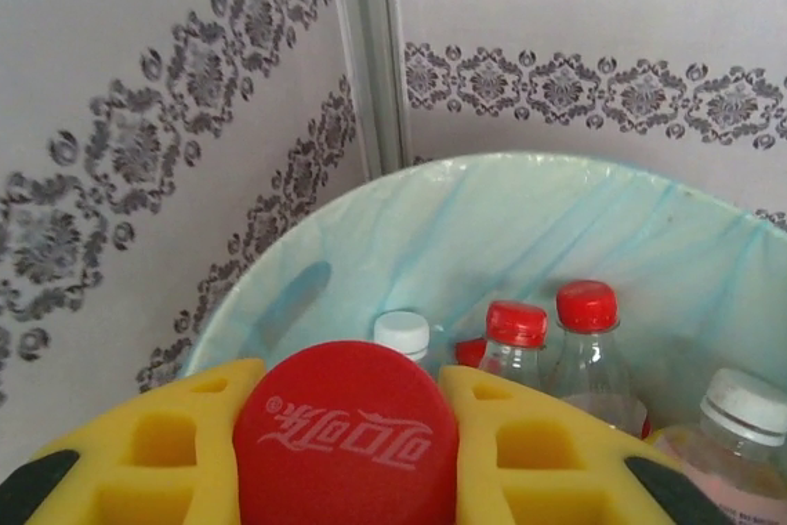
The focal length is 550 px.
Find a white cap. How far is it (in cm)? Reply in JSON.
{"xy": [739, 401], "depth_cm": 22.0}
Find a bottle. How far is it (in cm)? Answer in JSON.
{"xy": [515, 325], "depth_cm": 28.1}
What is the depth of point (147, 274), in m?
0.277
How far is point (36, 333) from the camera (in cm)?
22.1
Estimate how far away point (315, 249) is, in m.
0.266
